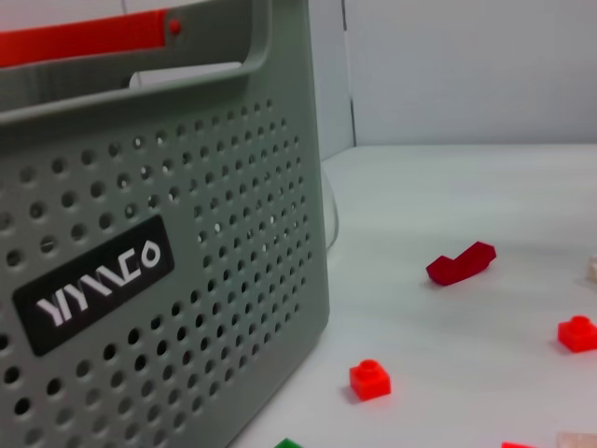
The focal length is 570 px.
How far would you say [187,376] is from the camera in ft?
0.707

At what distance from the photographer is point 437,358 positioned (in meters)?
0.301

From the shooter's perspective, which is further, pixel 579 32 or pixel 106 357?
pixel 579 32

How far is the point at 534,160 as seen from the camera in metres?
0.649

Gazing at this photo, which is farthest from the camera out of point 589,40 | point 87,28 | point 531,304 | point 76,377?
point 589,40

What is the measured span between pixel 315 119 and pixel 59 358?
7.05 inches

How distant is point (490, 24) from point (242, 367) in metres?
0.629

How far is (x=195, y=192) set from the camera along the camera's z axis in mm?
214

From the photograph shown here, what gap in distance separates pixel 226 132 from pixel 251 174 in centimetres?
2.5

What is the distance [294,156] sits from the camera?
277mm

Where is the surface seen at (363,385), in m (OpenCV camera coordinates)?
(0.034, 0.076, 0.273)

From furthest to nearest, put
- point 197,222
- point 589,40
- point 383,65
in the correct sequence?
point 383,65, point 589,40, point 197,222

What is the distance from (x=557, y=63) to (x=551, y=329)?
0.497 metres

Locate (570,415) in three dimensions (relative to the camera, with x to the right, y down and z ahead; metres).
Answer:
(0.120, 0.081, 0.248)

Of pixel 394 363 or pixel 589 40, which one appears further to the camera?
pixel 589 40

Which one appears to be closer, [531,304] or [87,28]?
[531,304]

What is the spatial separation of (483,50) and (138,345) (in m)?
0.670

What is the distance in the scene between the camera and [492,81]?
74.1 cm

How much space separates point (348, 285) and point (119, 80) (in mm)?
215

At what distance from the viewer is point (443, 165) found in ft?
2.226

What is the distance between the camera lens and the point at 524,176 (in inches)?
23.37

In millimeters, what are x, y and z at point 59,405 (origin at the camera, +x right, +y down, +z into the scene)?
(-69, 53, 170)

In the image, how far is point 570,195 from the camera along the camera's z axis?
518 mm
